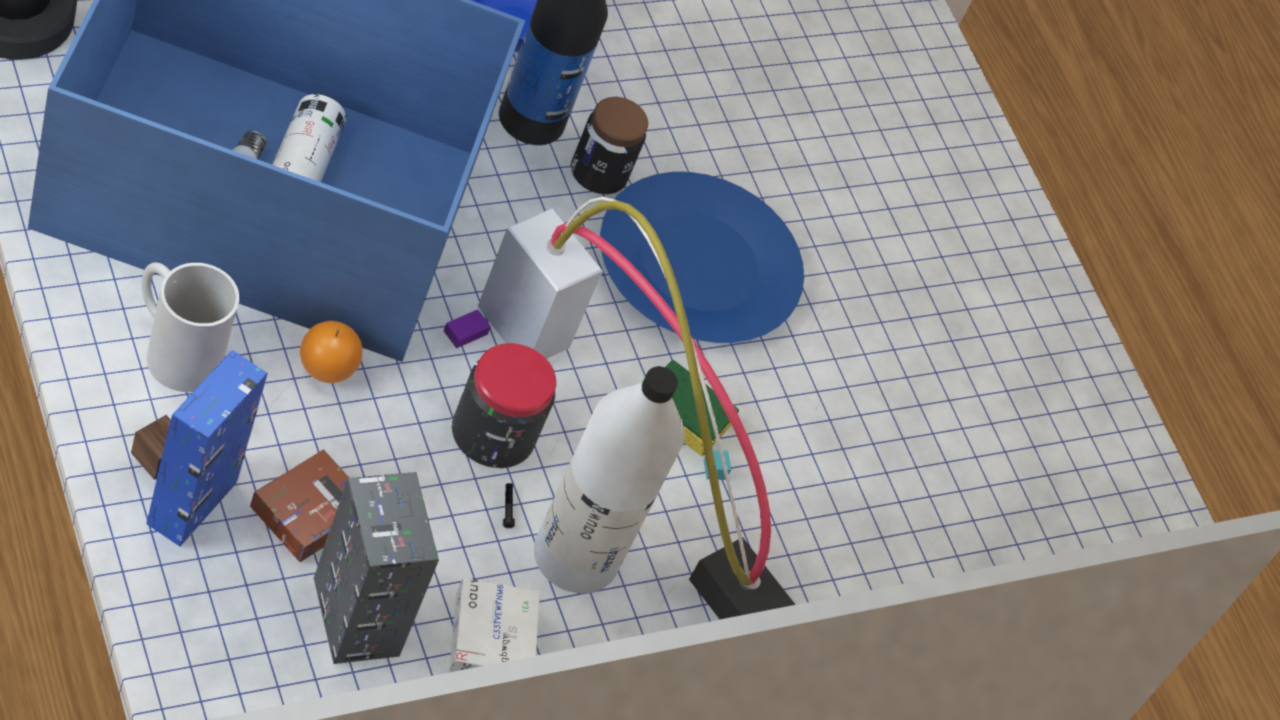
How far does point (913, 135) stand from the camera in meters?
3.13

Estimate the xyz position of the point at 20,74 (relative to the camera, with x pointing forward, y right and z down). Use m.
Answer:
(2.833, -0.650, -0.299)

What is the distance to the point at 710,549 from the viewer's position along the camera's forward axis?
2.72 meters

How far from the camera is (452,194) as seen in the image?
2.89 meters

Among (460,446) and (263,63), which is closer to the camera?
(460,446)

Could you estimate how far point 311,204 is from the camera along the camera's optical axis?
8.514ft

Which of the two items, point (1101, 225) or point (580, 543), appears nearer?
point (580, 543)

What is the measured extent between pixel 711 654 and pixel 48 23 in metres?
0.98

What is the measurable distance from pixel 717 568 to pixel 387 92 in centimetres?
64.3

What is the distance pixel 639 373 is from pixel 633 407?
0.38m

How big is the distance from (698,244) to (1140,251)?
1580 millimetres

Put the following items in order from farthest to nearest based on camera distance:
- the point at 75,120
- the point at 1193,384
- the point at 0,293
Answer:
the point at 1193,384 → the point at 0,293 → the point at 75,120

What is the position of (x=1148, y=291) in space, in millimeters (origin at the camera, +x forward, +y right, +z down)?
(4294, 808, -109)

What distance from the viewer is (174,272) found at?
8.538 ft

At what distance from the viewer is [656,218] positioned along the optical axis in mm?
2948

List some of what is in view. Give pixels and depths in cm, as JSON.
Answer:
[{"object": "box", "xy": [302, 504], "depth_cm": 259.2}]

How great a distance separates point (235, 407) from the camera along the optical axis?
96.01 inches

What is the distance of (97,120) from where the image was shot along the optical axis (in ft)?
8.44
